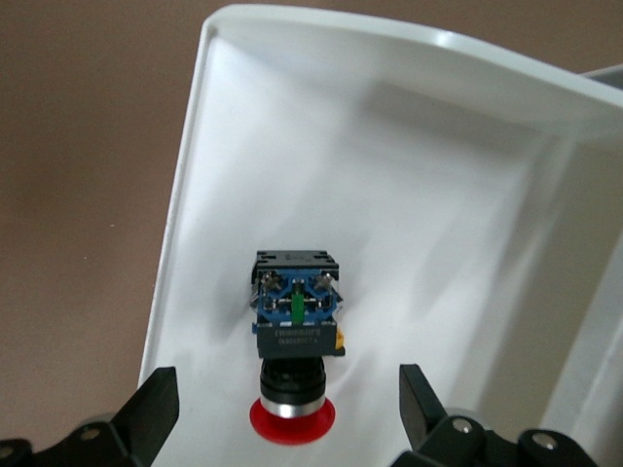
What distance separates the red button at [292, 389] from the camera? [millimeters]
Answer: 163mm
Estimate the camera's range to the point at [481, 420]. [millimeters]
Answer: 171mm
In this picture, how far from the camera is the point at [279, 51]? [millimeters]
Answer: 144mm
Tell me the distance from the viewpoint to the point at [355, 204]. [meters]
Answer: 0.178m
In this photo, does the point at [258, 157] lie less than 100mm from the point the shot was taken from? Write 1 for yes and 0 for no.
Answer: 0
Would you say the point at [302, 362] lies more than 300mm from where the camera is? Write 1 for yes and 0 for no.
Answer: 0
